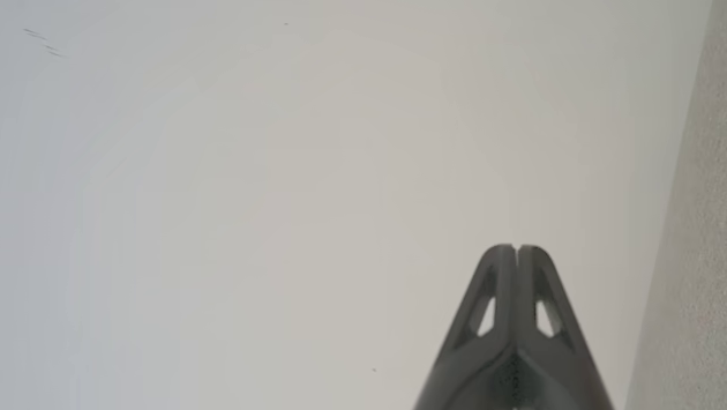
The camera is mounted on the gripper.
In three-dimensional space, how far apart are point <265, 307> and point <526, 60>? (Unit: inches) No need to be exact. 17 in.
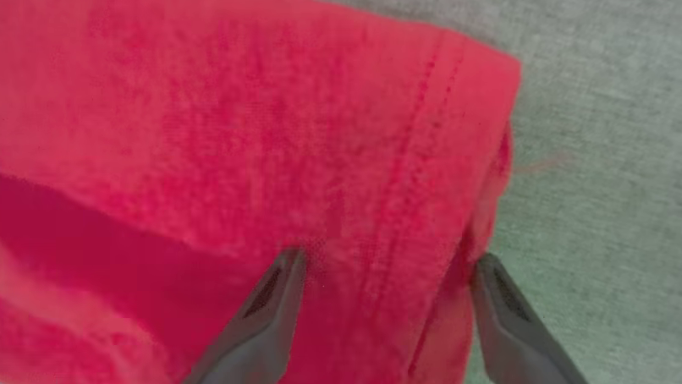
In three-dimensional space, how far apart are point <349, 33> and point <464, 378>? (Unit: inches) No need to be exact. 4 in.
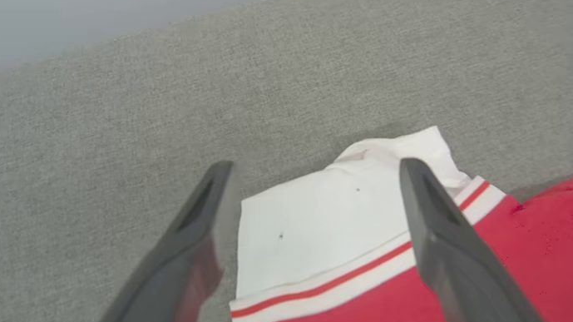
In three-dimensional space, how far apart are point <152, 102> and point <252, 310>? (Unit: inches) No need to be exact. 6 in.
